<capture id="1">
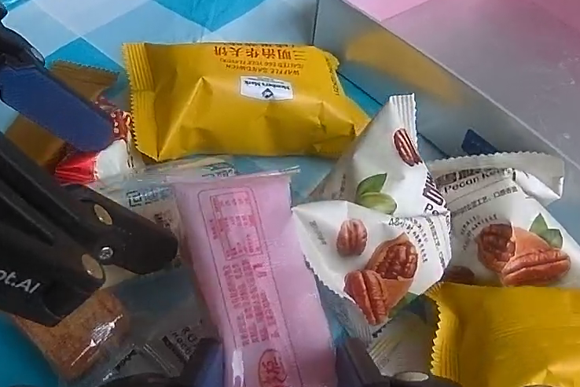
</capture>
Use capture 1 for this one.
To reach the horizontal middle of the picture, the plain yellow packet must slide right.
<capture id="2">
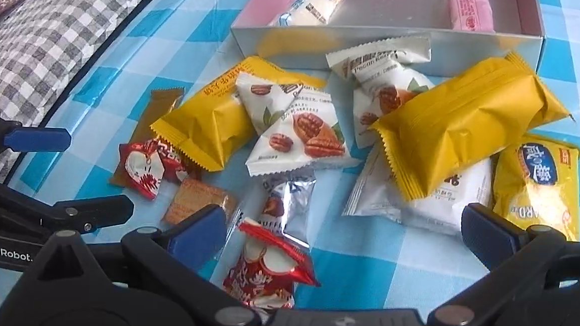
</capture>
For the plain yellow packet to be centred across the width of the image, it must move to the left.
